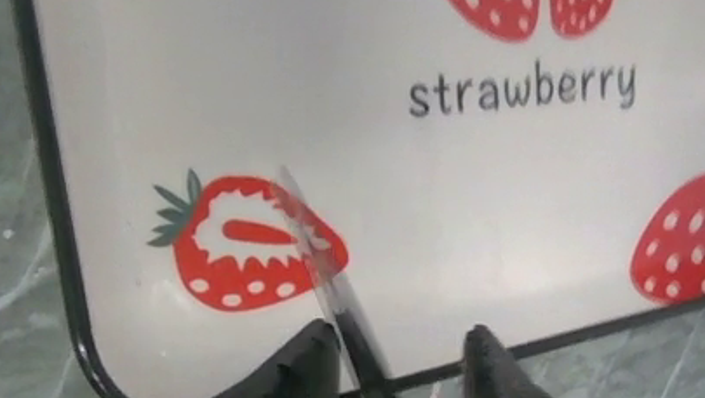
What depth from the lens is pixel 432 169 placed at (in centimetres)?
28.4

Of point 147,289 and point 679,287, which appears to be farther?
point 679,287

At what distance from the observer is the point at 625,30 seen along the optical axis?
31.0 centimetres

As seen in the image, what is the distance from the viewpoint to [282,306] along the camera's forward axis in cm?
26.7

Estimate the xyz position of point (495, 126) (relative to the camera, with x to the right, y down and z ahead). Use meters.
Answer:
(0.056, -0.028, 0.292)

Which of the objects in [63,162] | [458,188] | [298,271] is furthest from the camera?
[458,188]

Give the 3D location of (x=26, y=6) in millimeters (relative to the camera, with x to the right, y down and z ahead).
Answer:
(-87, -52, 216)

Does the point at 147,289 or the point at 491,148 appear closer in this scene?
the point at 147,289

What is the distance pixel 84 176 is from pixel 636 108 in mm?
222

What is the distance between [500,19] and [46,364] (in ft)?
0.653

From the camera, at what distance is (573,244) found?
31.4cm

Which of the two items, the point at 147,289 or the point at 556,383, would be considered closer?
the point at 147,289

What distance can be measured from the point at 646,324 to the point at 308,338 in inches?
10.00

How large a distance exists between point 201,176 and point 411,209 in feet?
0.258

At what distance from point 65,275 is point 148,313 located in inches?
1.31

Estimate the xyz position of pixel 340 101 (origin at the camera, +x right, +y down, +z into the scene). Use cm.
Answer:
(-0.3, -3.4, 26.7)

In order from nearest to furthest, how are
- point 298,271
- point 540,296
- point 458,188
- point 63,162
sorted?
point 63,162 < point 298,271 < point 458,188 < point 540,296

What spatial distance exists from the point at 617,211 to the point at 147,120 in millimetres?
198

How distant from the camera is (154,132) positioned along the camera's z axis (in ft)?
0.801

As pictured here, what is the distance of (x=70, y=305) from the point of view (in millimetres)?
226

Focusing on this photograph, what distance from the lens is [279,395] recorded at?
10.1 centimetres

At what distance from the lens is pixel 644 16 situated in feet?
1.026

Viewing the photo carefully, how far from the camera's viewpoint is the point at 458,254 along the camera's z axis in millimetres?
293
